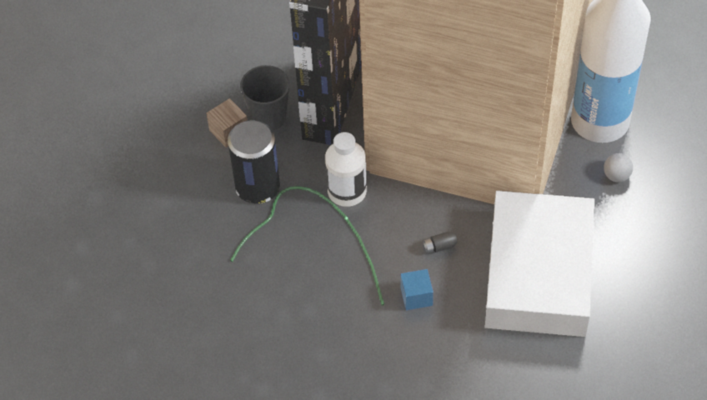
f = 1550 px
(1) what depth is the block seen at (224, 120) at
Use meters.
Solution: The distance between the camera and the block seen at (224, 120) comes out to 2.29 meters.
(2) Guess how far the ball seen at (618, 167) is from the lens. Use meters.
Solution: The z-distance from the camera to the ball seen at (618, 167) is 2.23 meters.
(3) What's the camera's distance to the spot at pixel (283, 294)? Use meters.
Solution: The scene depth at the spot at pixel (283, 294) is 2.17 meters.
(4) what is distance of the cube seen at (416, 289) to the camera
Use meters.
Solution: The camera is separated from the cube seen at (416, 289) by 2.12 meters.
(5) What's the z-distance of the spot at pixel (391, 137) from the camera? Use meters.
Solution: The spot at pixel (391, 137) is at a depth of 2.19 meters.
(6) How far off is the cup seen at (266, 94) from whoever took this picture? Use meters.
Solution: The cup seen at (266, 94) lies at roughly 2.34 meters from the camera.
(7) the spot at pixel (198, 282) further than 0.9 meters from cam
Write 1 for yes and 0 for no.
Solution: 1
